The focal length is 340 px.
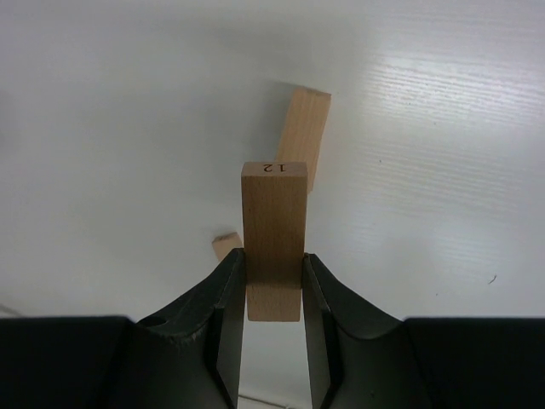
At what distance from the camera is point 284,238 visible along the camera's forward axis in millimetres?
136

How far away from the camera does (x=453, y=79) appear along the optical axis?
255 millimetres

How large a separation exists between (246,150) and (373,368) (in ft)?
0.899

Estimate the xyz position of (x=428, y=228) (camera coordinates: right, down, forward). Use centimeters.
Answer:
(13.6, 1.8, 30.3)

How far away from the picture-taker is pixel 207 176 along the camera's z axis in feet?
1.062

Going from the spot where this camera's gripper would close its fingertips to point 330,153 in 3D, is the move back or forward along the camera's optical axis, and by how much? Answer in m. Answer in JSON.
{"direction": "forward", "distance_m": 0.145}

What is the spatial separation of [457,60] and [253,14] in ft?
0.529

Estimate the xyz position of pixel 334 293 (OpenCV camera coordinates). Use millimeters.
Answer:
(15, 23, 92)

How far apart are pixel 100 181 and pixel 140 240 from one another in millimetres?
74

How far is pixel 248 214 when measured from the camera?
0.132 m

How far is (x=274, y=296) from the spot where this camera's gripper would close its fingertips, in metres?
0.018

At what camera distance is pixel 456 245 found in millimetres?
304

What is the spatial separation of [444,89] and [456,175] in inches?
2.84

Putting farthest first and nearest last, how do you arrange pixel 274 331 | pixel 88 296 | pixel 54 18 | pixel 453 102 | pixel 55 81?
pixel 88 296 > pixel 274 331 > pixel 55 81 > pixel 54 18 > pixel 453 102

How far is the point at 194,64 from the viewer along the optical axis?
28.7cm

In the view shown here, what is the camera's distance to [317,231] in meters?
0.324

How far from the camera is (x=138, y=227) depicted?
361 mm

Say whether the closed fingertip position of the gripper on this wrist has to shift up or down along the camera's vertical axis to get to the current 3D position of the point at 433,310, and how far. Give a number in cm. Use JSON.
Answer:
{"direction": "down", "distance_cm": 8.0}

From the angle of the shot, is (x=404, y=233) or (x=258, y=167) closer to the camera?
(x=258, y=167)

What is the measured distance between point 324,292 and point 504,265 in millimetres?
285

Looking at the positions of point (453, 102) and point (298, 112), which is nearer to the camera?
point (298, 112)

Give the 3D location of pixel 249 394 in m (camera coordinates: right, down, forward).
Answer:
(-0.038, 0.236, 0.424)

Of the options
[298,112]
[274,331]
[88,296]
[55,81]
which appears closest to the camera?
[298,112]

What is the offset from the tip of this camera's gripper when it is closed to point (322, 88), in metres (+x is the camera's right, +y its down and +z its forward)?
(0.039, -0.121, 0.126)

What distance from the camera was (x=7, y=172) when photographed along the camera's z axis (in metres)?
0.367

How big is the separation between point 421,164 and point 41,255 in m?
0.437

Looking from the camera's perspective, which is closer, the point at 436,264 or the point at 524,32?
the point at 524,32
